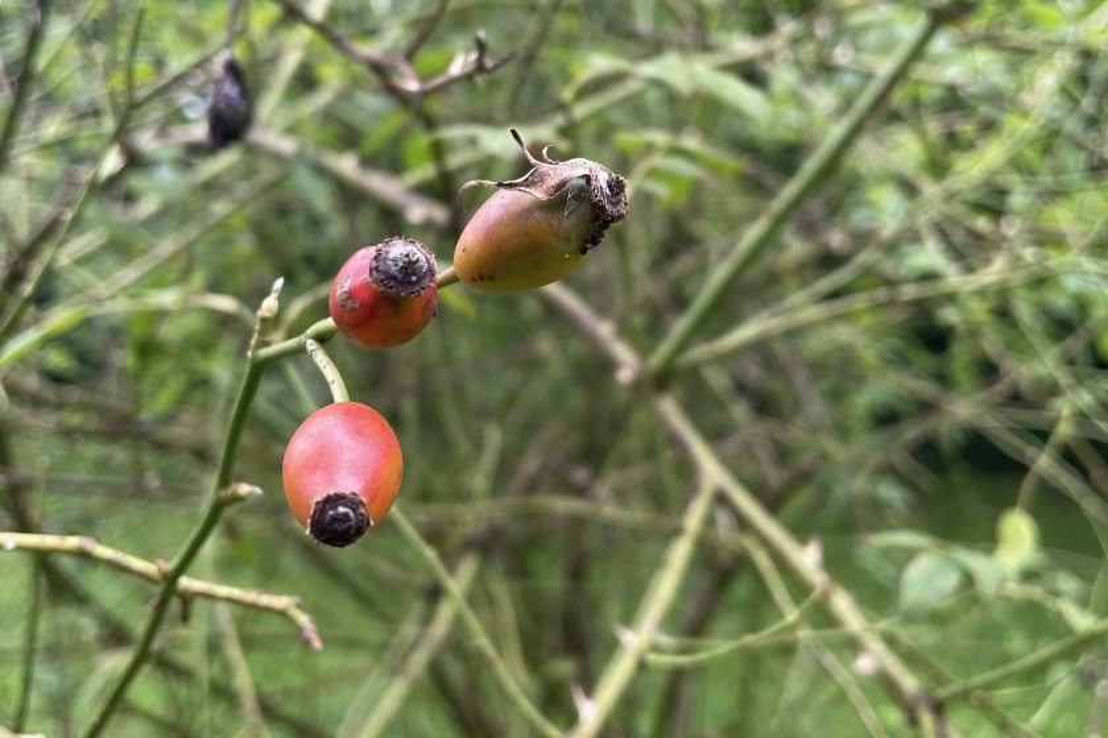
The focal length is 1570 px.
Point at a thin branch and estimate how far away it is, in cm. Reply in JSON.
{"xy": [863, 301], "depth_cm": 40.3}
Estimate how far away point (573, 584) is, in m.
0.523
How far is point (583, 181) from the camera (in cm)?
19.0
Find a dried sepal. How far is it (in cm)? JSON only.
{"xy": [563, 178], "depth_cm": 19.0}
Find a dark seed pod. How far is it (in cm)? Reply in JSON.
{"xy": [230, 106], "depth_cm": 31.1}
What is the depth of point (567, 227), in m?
0.192
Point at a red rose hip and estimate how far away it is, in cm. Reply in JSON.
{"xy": [342, 472], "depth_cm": 19.6}
